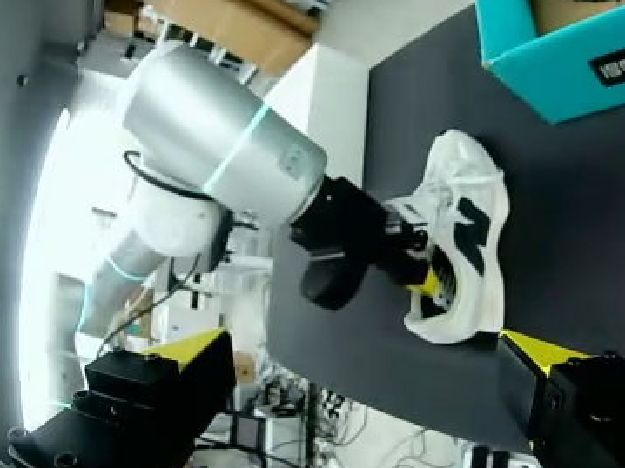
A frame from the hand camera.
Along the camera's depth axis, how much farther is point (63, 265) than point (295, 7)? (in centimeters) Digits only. 70.9
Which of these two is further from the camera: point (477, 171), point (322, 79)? point (322, 79)
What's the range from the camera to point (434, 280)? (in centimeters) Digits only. 40.1
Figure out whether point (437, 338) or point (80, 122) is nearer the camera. point (437, 338)
